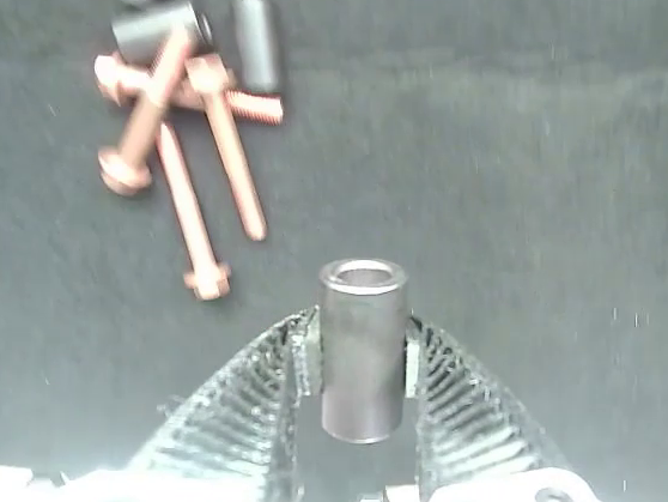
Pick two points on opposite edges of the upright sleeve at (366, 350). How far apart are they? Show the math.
Physical size: about 1.8 cm
Edges: (322, 351), (406, 350)
Apparent size = sqrt((406 - 322)^2 + (351 - 350)^2) = 84 px
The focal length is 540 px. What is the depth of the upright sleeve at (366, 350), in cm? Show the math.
Depth = focal length * physical size / apparent size = 540 * 1.8 / 84 = 11.6 cm
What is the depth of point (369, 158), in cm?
24.5
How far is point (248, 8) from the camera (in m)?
0.222
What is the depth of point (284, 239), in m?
0.255
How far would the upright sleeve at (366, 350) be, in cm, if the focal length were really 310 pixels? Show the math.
Depth = focal length * physical size / apparent size = 310 * 1.8 / 84 = 6.6 cm
